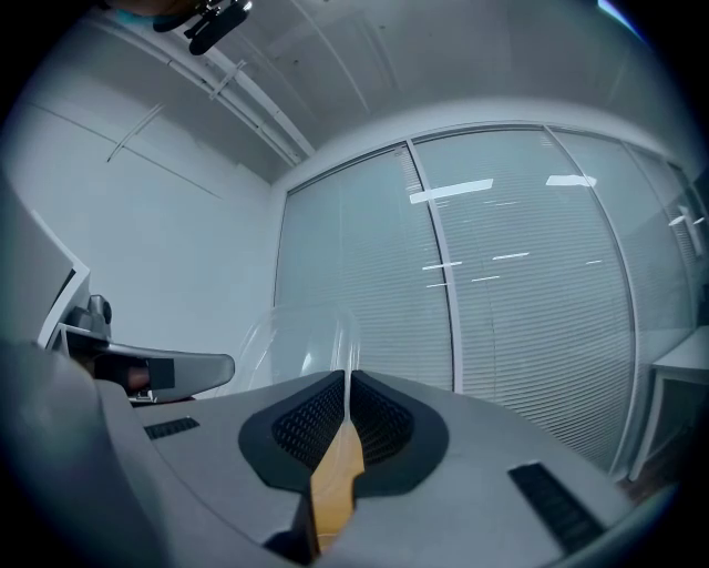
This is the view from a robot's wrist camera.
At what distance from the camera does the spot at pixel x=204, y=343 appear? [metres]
0.804 m.

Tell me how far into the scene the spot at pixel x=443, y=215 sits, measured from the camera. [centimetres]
73.5 cm.

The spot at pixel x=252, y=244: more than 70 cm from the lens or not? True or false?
True.

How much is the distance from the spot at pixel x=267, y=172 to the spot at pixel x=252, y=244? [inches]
33.3 in.

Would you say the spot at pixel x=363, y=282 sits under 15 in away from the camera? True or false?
False.

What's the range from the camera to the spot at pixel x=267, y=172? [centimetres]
140.0 cm.

